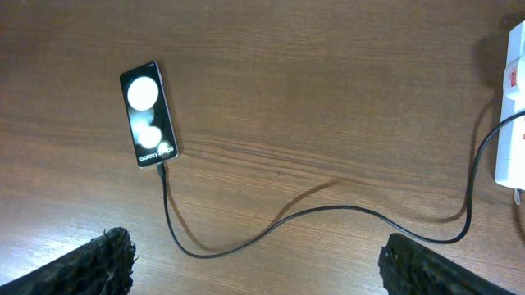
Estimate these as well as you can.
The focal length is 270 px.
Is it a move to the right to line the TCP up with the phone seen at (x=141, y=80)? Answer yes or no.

No.

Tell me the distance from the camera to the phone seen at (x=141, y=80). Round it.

0.44 m.

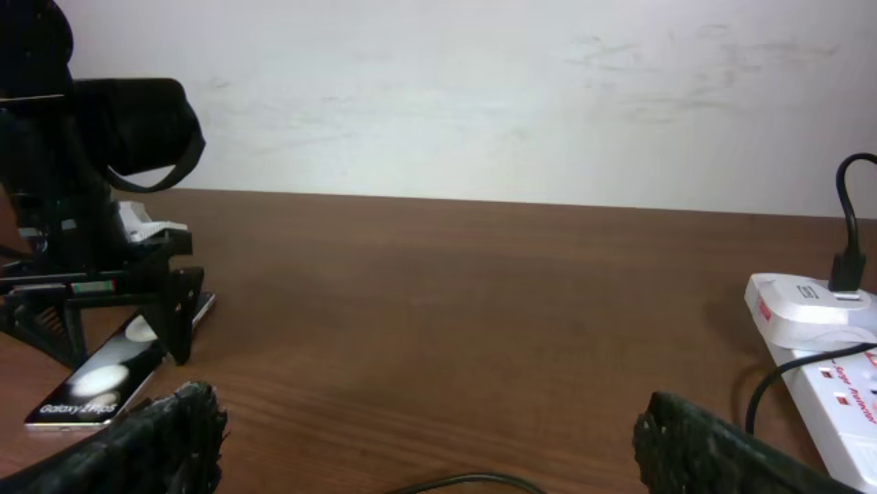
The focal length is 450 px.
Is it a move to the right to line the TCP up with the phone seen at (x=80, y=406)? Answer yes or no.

No.

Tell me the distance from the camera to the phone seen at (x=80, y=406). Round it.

0.33 m.

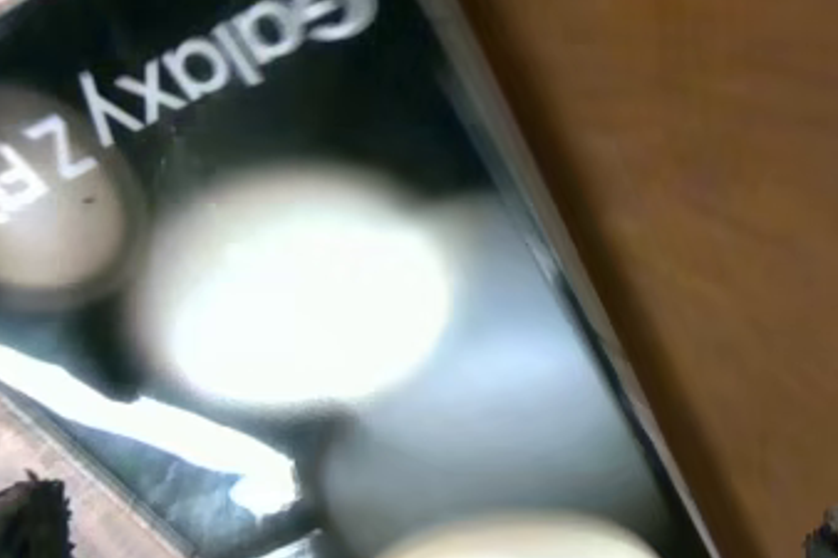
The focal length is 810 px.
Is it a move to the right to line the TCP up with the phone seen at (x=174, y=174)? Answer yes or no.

No.

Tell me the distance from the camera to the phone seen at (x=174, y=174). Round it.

0.09 m.

